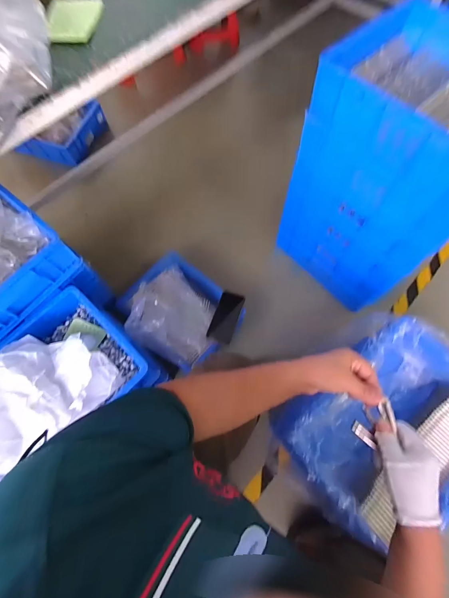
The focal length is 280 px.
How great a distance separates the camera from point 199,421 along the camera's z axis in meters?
0.416

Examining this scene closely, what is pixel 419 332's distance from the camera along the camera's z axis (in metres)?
0.642

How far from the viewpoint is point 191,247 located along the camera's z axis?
1.074 metres

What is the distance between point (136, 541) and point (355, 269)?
844 millimetres

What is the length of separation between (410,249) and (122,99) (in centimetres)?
136.6

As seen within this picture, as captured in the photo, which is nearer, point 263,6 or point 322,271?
point 322,271

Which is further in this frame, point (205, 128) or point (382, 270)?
point (205, 128)

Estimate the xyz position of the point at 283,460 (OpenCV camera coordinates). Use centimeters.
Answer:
(17.2, 47.2, 82.4)

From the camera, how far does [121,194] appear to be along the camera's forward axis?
1.215 m

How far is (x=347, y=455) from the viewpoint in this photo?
64.8cm

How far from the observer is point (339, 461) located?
644 millimetres

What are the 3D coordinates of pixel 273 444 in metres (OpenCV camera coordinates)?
(0.146, 0.439, 0.852)

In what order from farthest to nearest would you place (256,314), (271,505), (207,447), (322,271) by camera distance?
(256,314) → (322,271) → (271,505) → (207,447)

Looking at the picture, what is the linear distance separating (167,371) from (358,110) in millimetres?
757

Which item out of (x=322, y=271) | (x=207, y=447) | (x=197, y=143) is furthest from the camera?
(x=197, y=143)

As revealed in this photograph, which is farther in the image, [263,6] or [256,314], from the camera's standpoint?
[263,6]

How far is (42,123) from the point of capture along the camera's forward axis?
329mm

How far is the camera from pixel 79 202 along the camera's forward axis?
44.92 inches

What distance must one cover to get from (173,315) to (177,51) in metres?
1.475

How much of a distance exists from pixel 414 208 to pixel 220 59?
161.4 cm

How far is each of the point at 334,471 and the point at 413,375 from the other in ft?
1.015

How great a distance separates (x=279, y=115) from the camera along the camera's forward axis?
5.521ft

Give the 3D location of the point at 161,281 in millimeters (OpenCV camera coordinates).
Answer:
(-206, -57, 920)
